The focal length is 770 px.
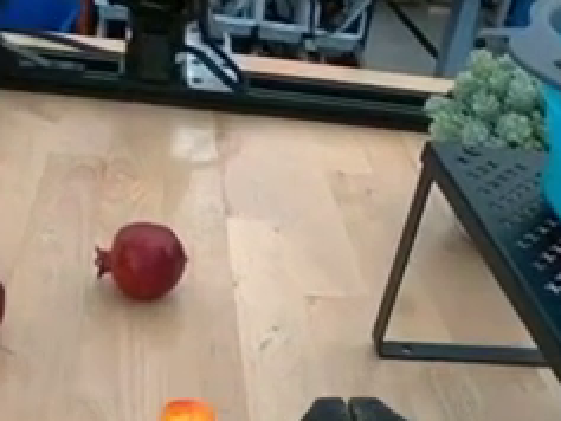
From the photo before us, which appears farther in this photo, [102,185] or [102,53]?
[102,53]

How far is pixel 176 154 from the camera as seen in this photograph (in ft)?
2.194

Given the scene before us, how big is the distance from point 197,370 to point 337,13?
84.66 inches

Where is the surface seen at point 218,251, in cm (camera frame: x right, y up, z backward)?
(-4.4, -3.0, -54.2)

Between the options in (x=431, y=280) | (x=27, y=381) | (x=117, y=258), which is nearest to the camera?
(x=27, y=381)

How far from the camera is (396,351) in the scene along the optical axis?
0.467 meters

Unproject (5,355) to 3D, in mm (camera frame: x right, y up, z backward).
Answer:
(-151, -80, -411)

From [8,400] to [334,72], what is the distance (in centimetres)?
61.3

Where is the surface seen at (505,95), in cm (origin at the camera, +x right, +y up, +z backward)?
(15.7, 7.9, -55.0)

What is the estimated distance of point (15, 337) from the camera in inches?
16.72

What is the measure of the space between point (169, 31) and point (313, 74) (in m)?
0.193

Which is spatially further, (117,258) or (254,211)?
(254,211)

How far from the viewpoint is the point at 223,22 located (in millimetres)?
2392

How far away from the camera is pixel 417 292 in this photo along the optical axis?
0.536 metres

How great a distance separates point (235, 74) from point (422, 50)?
3.016 m

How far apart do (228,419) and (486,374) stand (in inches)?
6.74

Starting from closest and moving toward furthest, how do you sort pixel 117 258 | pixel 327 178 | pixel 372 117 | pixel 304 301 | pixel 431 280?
pixel 117 258, pixel 304 301, pixel 431 280, pixel 327 178, pixel 372 117

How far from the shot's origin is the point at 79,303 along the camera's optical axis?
46.3 centimetres

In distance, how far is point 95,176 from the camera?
0.610 m

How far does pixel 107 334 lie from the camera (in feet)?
1.444

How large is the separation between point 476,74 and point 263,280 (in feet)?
0.733

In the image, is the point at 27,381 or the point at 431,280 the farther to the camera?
the point at 431,280

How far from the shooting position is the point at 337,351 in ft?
1.518
